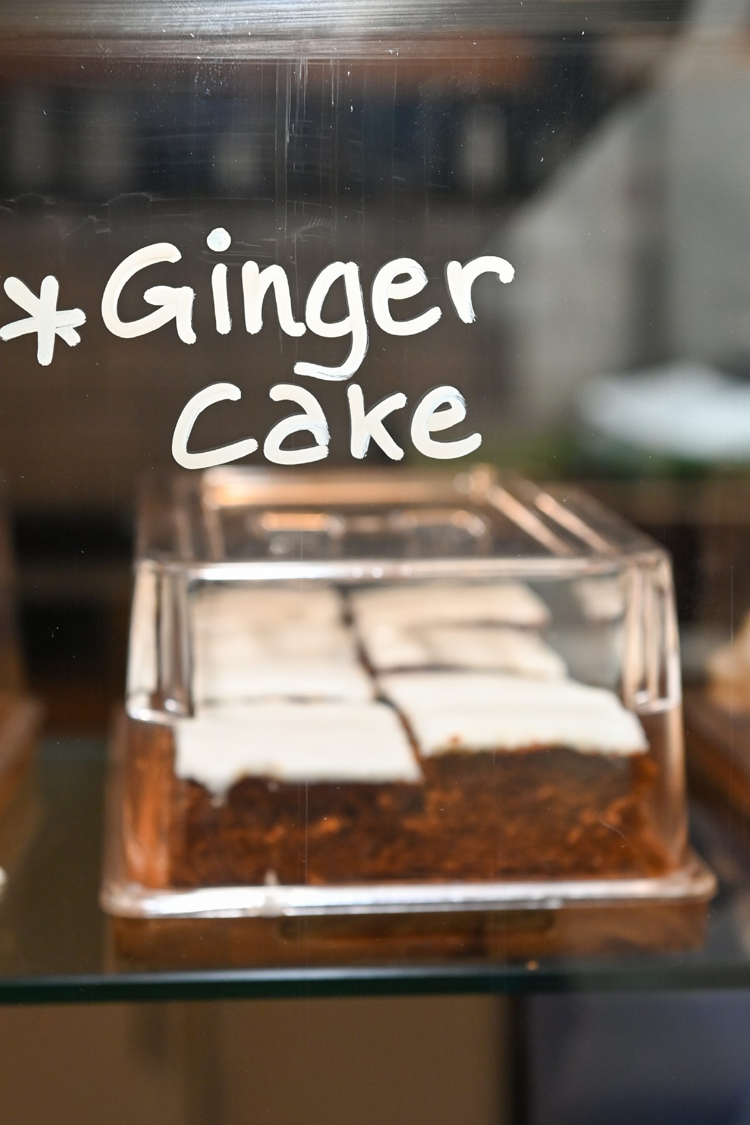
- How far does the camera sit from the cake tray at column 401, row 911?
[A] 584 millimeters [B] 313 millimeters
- A
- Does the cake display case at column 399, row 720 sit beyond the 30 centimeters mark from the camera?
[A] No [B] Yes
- B
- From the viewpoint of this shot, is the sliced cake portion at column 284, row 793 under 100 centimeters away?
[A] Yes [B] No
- A
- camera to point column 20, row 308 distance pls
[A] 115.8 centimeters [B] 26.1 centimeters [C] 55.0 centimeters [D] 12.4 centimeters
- C
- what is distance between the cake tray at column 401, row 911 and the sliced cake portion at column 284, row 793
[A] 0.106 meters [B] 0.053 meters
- B
